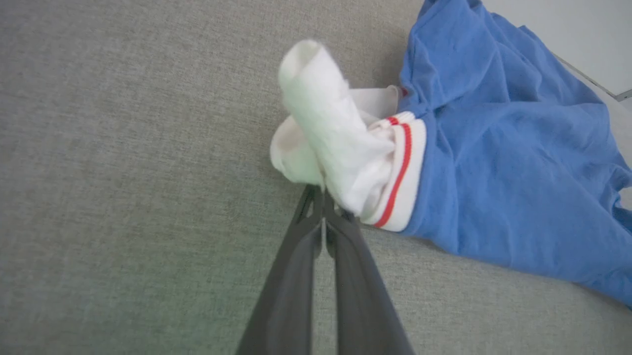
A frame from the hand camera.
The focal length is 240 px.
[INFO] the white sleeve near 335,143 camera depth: 80mm
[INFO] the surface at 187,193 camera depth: 115mm
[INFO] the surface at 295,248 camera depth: 72mm
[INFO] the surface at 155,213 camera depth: 109mm
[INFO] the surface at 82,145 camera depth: 108mm
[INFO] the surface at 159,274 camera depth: 104mm
